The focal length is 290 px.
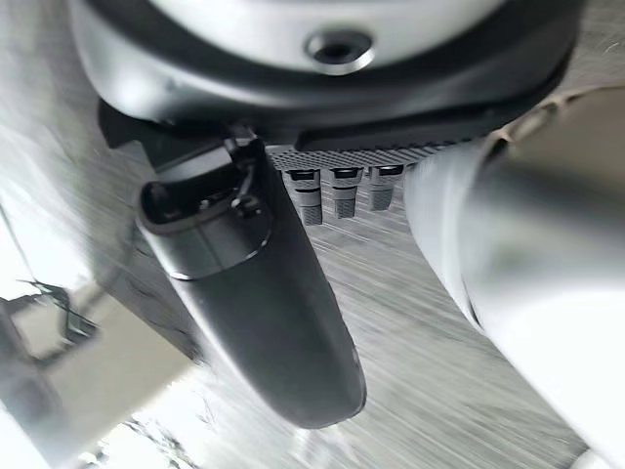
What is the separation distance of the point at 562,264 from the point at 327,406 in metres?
0.080

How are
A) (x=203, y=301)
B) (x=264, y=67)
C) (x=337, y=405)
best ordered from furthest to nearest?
1. (x=337, y=405)
2. (x=203, y=301)
3. (x=264, y=67)

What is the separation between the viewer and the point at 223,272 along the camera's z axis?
0.213 ft

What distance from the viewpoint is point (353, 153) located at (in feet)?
0.251

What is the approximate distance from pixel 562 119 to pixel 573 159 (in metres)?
0.016

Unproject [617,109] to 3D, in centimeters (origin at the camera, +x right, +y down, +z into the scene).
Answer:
(8.9, -3.9, 8.4)

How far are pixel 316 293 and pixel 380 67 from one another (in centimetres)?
5.4

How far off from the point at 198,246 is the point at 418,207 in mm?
111

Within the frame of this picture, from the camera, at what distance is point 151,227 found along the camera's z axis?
0.060 m

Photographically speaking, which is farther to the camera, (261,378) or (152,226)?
(261,378)

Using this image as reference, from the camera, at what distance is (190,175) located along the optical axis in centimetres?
6.2

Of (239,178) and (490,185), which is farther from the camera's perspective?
(490,185)

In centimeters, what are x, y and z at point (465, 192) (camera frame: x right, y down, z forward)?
(5.8, -2.0, 11.2)

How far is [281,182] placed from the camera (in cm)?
7.1

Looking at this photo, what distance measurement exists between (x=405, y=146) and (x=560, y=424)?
2.647 ft

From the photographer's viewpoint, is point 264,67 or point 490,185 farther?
point 490,185

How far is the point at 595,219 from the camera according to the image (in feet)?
0.257

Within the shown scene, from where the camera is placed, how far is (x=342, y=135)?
0.065 meters

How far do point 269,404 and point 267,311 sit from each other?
0.117 feet

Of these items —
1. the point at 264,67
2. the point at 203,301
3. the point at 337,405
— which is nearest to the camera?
the point at 264,67

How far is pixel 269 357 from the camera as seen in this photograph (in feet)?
0.256

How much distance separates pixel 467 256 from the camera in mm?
113

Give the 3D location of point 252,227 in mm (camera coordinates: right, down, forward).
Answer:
(-13, -4, 63)
